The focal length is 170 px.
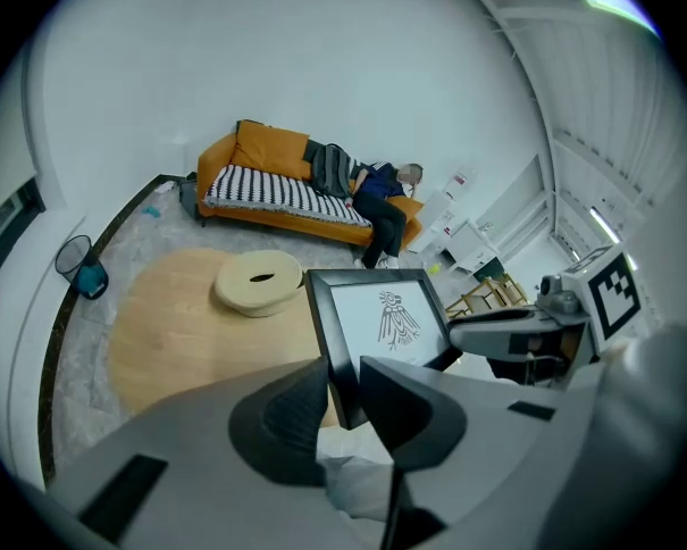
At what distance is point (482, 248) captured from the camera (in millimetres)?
2270

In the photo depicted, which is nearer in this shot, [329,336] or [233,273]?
[329,336]

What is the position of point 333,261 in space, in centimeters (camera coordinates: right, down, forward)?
(-8.3, -10.6, 137.6)

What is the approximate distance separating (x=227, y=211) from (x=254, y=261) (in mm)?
739

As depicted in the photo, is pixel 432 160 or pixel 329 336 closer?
pixel 329 336

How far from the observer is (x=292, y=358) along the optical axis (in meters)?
0.399

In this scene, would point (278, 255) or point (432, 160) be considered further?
point (432, 160)

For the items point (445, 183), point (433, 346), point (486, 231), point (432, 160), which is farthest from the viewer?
point (486, 231)

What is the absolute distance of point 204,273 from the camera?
16.06 inches

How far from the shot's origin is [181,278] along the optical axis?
361 millimetres

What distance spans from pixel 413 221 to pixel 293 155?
43.37 inches

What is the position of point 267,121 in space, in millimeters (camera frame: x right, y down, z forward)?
(-570, -1163, 962)

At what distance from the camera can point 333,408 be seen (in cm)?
36.4

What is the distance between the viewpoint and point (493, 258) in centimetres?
280.0

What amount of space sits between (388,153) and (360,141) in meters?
0.308

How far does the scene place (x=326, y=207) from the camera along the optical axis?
111.8 cm

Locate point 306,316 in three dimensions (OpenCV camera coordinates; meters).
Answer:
(-0.110, 0.123, 0.492)

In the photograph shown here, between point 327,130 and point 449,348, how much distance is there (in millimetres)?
1597

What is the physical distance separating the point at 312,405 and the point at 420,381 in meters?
0.056

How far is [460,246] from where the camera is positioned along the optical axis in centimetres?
243.8

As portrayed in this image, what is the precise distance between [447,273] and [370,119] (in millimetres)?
2351

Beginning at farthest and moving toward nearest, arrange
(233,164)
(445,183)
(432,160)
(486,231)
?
(486,231) > (445,183) > (432,160) > (233,164)

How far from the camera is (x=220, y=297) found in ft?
1.064
